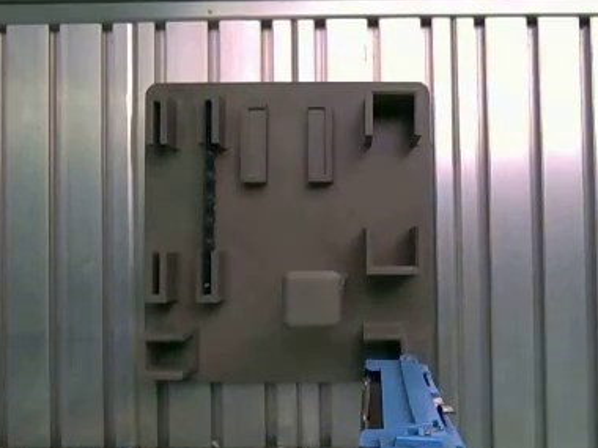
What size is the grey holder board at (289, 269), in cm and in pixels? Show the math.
Physical size ≈ 21.4 cm
Edges: (289, 84), (289, 381)
Size in the image = 381 - 84 = 297 px
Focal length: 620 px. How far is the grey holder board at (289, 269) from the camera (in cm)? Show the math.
Distance = focal length × physical size / size in the image = 620 × 21.4 / 297 = 44.7 cm
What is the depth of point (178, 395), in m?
0.45
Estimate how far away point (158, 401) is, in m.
0.45
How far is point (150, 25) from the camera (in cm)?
45.8
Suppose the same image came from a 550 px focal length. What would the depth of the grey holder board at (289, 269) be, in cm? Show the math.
Distance = focal length × physical size / size in the image = 550 × 21.4 / 297 = 39.6 cm
